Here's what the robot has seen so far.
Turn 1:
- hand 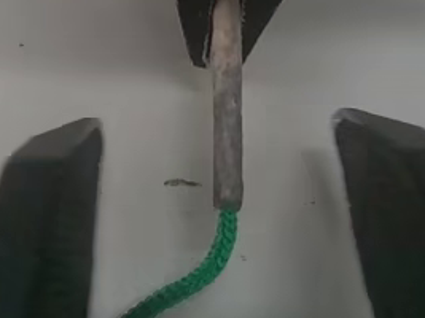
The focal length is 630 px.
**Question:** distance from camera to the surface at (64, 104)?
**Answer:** Approx. 11.1 centimetres

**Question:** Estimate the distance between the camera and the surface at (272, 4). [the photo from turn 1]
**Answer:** Approx. 10.2 centimetres

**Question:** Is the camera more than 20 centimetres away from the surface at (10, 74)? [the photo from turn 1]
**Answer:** No

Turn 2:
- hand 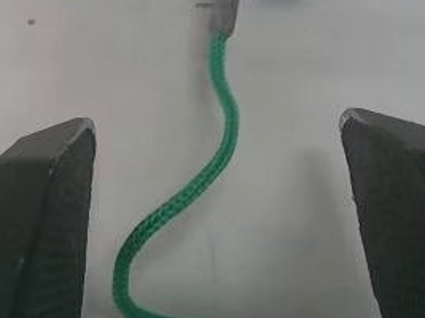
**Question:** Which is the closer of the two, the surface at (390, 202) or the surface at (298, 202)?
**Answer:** The surface at (390, 202)

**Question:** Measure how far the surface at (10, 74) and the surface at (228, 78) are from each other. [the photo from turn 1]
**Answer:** Approx. 4.1 centimetres

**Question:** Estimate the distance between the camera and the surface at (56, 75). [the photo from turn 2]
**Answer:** Approx. 11.5 centimetres

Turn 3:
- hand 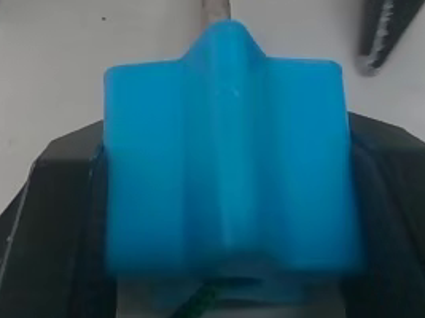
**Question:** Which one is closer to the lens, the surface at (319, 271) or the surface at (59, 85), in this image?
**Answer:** The surface at (319, 271)

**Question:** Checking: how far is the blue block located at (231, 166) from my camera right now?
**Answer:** Approx. 7.1 centimetres

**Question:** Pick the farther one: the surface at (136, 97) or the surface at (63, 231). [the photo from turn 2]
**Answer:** The surface at (136, 97)

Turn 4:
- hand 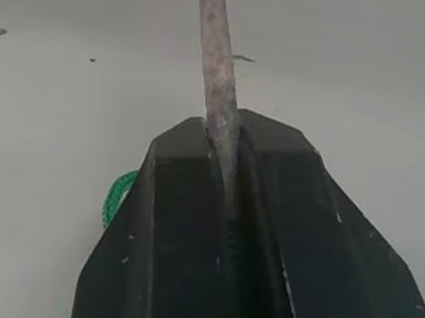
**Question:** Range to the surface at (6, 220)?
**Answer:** Approx. 12.3 centimetres

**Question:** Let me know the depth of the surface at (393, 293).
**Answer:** Approx. 6.8 centimetres

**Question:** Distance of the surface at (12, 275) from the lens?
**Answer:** Approx. 11.8 centimetres

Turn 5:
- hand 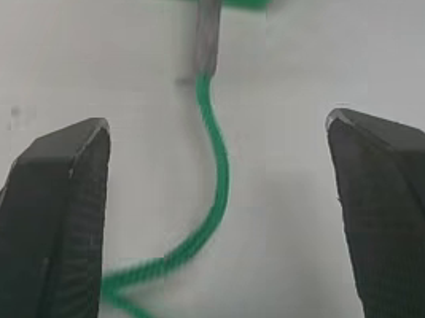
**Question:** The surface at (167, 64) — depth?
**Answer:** Approx. 13.0 centimetres

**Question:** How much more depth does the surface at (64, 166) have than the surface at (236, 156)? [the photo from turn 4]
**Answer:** Approx. 4.6 centimetres

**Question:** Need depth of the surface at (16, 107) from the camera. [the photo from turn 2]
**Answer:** Approx. 11.2 centimetres

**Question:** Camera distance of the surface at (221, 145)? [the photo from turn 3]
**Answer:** Approx. 7.2 centimetres

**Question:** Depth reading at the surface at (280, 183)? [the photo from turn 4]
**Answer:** Approx. 7.3 centimetres

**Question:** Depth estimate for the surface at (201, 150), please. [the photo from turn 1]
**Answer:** Approx. 11.0 centimetres

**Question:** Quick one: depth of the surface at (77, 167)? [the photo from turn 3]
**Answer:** Approx. 7.2 centimetres

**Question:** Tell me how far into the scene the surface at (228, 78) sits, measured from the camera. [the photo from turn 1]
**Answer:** Approx. 10.2 centimetres

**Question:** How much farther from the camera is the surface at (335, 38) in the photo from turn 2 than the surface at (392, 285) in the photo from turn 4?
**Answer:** 5.8 centimetres

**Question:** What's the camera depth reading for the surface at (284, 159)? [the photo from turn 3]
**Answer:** Approx. 7.7 centimetres

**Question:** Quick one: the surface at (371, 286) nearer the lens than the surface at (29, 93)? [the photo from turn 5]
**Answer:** Yes

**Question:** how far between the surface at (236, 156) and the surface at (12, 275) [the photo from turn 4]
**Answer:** Approx. 5.7 centimetres

